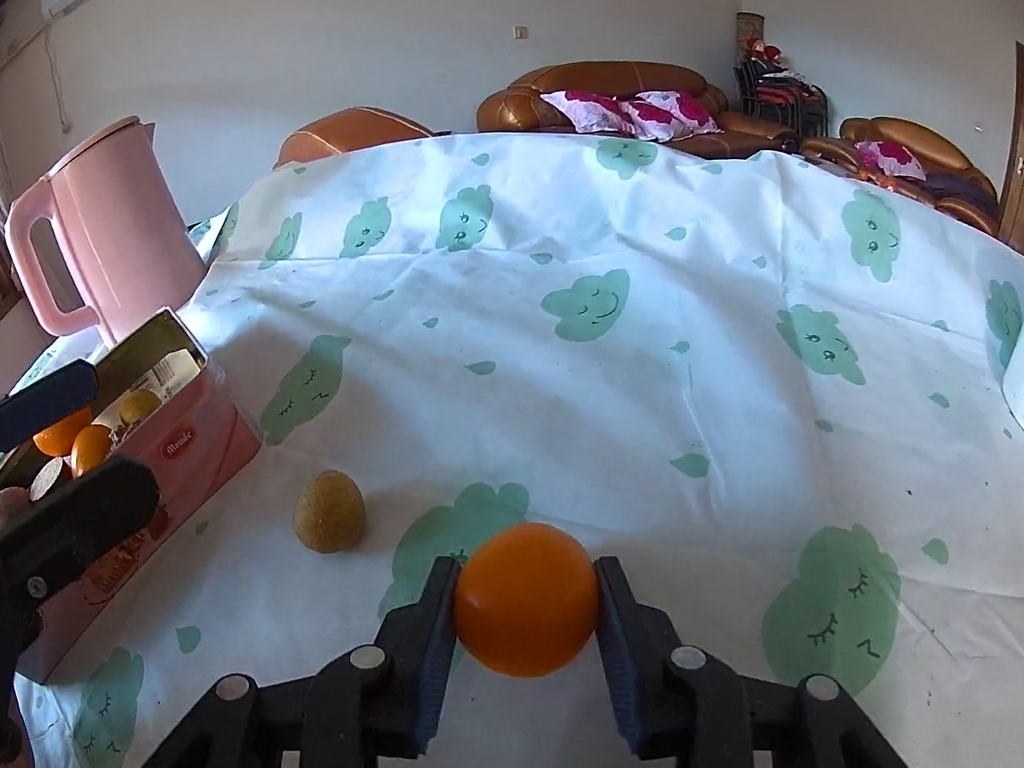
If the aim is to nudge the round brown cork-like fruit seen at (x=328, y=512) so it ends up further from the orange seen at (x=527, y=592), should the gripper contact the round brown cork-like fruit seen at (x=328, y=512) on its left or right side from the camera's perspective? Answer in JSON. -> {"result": "right"}
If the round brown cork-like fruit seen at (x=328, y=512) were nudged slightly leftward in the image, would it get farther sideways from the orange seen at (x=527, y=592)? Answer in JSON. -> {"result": "yes"}
